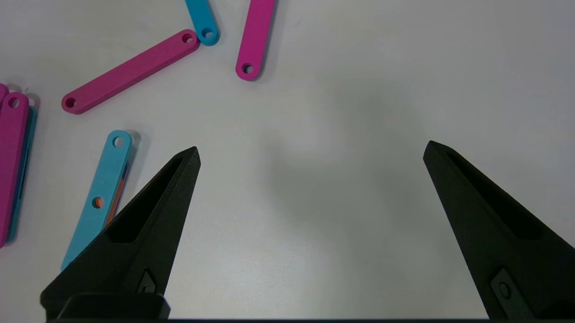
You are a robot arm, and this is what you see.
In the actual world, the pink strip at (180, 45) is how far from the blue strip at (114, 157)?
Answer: About 10.8cm.
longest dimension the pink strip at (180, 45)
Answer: About 12.7cm.
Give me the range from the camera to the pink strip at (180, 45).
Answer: About 24.7cm.
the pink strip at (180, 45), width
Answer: About 2.1cm.
